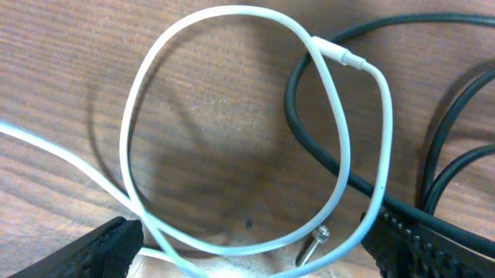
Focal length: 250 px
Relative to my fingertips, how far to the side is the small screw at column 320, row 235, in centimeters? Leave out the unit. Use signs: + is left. -3.4
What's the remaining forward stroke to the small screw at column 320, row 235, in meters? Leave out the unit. 0.015
